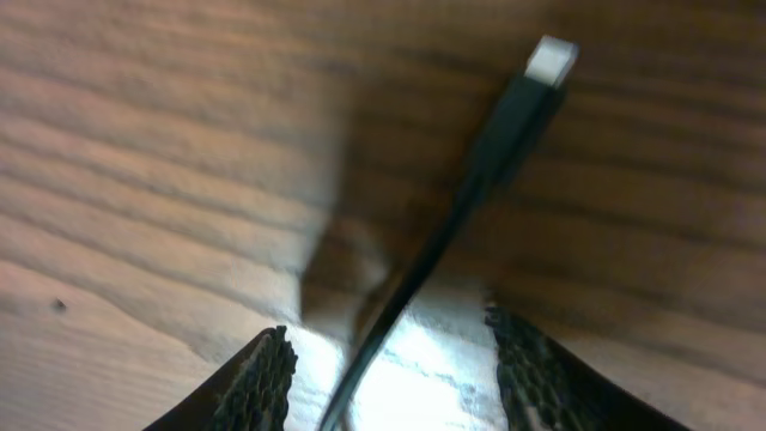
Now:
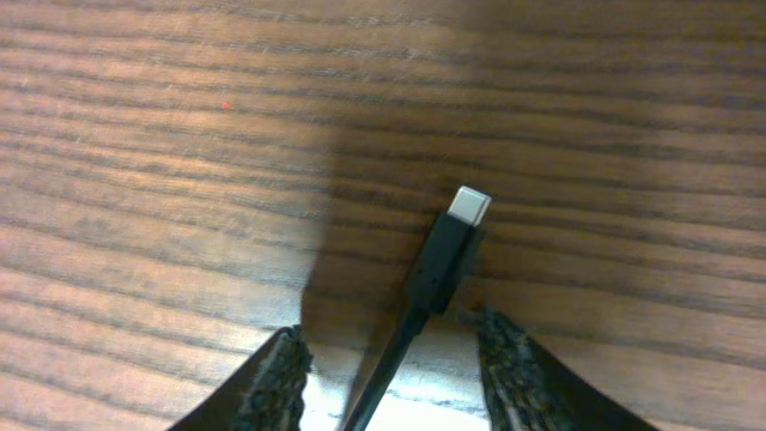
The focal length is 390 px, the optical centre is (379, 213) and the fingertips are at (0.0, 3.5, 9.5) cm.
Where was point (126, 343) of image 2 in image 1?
[164, 212]
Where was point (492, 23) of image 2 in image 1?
out of view
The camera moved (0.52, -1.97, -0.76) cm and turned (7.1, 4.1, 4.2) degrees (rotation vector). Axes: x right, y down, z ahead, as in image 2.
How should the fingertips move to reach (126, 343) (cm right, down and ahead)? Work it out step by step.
In image 1: (164, 212)
Lens distortion: small
With the camera's turn undone = (164, 212) rotated by (-7.1, -4.1, -4.2) degrees = (126, 279)
Disparity in y = 279 − 343 = -64 px
Pixels from centre = 279 − 213 = 66 px
Depth = (focal length × move down − pixels from centre × move ahead) / disparity = (390 × (-1.97) − 66 × (-0.76)) / (-64) = (-768.3 − (-50.16)) / (-64) = -718.14 / (-64) = 11.2 cm
Right of the camera = (x − centre x) × depth / focal length = (126 − 379) × 11.2 / 390 = -7.3 cm
Down from the camera = (y − centre y) × depth / focal length = (343 − 213) × 11.2 / 390 = 3.7 cm
Offset = (right, down, depth) − fingertips = (-7.3, 3.7, 11.2) − (0.0, 3.5, 9.5) = (-7.3, 0.2, 1.7) cm
Is that point where the fingertips would close? no
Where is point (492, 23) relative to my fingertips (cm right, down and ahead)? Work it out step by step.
In image 1: out of view, so can't triangulate
Depth by eye ≈ 8.8 cm
Right of the camera = (x − centre x) × depth / focal length = (492 − 379) × 8.8 / 390 = 2.5 cm
Down from the camera = (y − centre y) × depth / focal length = (23 − 213) × 8.8 / 390 = -4.3 cm
Offset = (right, down, depth) − fingertips = (2.5, -4.3, 8.8) − (0.0, 3.5, 9.5) = (2.5, -7.8, -0.7) cm
Is that point where the fingertips would close? no
